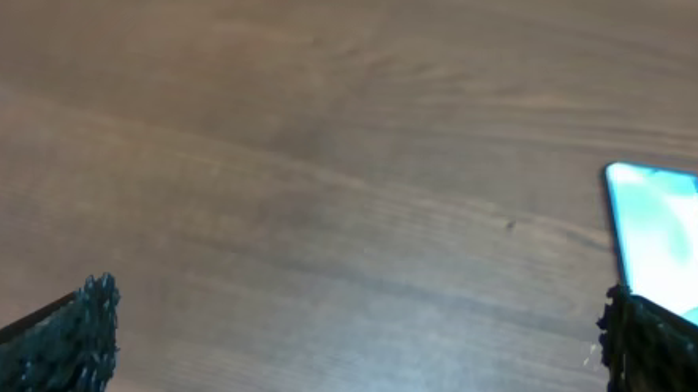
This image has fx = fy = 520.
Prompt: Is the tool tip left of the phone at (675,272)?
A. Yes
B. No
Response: A

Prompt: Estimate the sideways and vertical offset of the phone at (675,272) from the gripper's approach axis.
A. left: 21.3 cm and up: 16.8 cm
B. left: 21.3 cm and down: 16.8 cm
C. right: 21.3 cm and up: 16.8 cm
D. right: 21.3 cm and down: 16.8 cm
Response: D

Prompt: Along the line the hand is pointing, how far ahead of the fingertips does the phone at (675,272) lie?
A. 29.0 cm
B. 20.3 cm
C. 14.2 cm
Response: B

